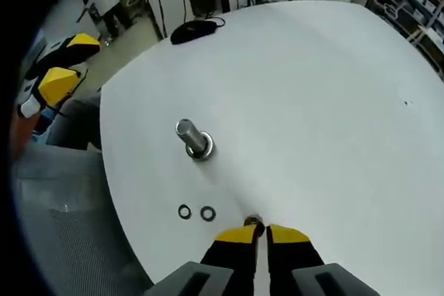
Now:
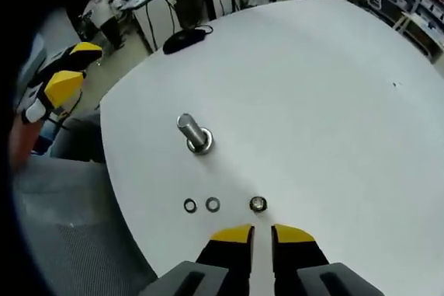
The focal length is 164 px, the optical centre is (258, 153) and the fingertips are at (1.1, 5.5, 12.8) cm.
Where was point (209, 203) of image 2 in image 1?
[204, 211]
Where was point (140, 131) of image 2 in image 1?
[139, 127]
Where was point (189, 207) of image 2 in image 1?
[184, 213]
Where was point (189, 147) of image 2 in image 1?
[188, 152]
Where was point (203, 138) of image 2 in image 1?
[203, 144]
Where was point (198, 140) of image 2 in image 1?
[198, 146]
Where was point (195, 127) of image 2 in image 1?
[195, 133]
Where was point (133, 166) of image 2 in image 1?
[129, 164]
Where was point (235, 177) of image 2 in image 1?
[234, 186]
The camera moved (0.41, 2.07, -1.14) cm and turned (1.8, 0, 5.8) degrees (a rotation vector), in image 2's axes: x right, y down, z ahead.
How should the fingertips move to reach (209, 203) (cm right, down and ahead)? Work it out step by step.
In image 1: (204, 211)
Lens distortion: too large to triangulate
Depth ≈ 19.3 cm
Right of the camera ≈ -6.2 cm
Down from the camera ≈ 6.3 cm
From the fingertips = (right, down, depth) − fingertips = (-6.2, 6.3, 19.3) − (1.1, 5.5, 12.8) = (-7.3, 0.8, 6.5) cm
If I closed now, would that point be between the fingertips? no
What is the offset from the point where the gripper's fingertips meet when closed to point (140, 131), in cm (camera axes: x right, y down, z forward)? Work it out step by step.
In image 1: (139, 127)
Lens distortion: too large to triangulate
Depth ≈ 23.2 cm
Right of the camera ≈ -20.7 cm
Down from the camera ≈ -3.8 cm
From the fingertips = (right, down, depth) − fingertips = (-20.7, -3.8, 23.2) − (1.1, 5.5, 12.8) = (-21.8, -9.3, 10.4) cm
If I closed now, would that point be between the fingertips? no
